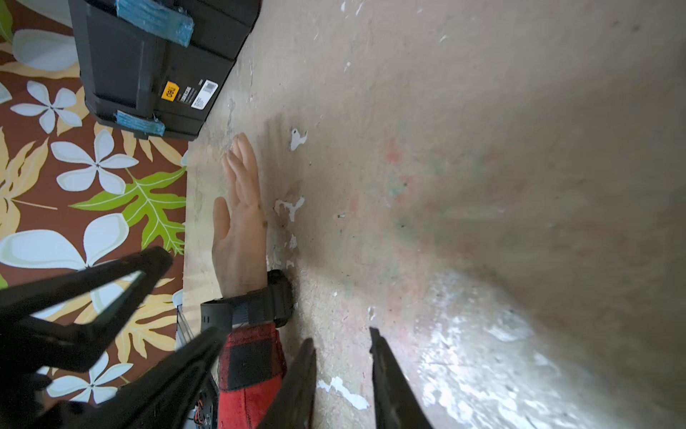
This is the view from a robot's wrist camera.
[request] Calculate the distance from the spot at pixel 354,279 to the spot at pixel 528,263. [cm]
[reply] Around 11.0 centimeters.
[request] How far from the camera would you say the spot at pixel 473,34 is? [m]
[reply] I'd estimate 0.123 meters.
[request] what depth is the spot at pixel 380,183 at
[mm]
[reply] About 166 millimeters from the camera.
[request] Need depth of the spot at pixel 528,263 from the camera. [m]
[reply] 0.105 meters from the camera.
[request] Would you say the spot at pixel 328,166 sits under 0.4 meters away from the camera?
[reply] Yes
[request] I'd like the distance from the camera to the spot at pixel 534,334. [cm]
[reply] Somewhere near 10.3 centimeters.
